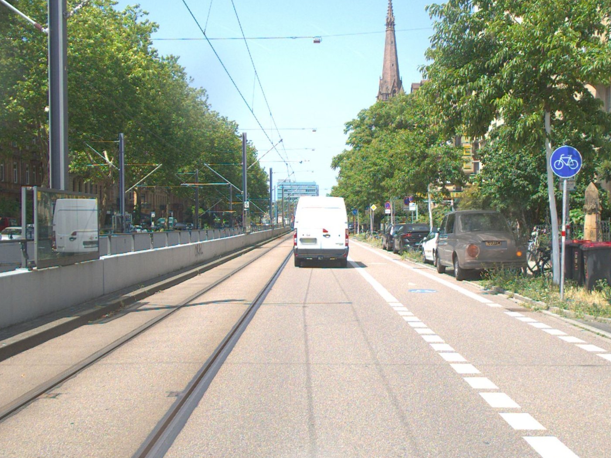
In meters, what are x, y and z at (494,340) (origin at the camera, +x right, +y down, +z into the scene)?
(2.66, 1.49, 9.84)

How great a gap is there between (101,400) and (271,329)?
4.51 m

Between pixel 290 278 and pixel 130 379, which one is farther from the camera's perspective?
pixel 290 278

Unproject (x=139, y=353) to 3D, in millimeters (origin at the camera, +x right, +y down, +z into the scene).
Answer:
(-2048, 1464, 8779)

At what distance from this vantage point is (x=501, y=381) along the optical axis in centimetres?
720

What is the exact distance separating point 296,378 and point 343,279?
1352cm

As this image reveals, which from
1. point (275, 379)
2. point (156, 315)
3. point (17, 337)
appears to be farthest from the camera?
point (156, 315)

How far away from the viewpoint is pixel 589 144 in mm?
14590

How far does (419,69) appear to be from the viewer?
1589cm

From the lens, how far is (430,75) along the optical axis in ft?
49.3

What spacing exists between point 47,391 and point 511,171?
79.3 ft

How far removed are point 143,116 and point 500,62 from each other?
4644 cm

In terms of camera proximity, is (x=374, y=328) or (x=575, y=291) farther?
(x=575, y=291)

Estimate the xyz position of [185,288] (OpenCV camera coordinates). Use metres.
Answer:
(-3.08, 1.45, 18.18)

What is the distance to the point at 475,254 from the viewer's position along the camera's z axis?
19.3m

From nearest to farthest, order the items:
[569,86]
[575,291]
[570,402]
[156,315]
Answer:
1. [570,402]
2. [156,315]
3. [575,291]
4. [569,86]

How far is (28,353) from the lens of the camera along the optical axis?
8.85 m

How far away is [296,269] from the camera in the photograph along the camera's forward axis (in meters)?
25.3

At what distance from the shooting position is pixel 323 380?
7.19 m

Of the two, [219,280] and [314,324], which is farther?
[219,280]

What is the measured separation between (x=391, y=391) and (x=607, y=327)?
18.5 ft

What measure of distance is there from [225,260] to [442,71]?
1564 centimetres

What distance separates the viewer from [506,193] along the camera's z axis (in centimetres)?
2860
